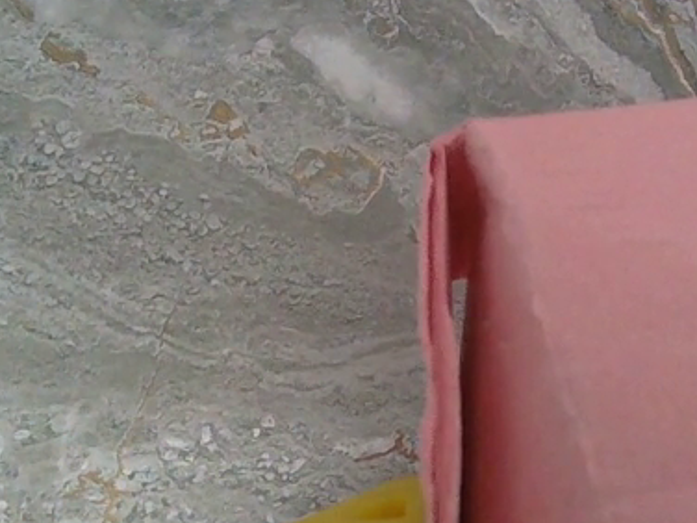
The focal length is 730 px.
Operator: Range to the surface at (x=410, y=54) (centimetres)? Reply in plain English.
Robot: The z-distance from the camera to the surface at (x=410, y=54) is 18.3 centimetres.
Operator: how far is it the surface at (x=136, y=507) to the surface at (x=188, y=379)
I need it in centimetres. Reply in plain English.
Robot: The segment joining the surface at (x=136, y=507) and the surface at (x=188, y=379) has a length of 2.9 centimetres.
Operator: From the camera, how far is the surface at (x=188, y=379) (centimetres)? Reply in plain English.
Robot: The depth of the surface at (x=188, y=379) is 16.8 centimetres.
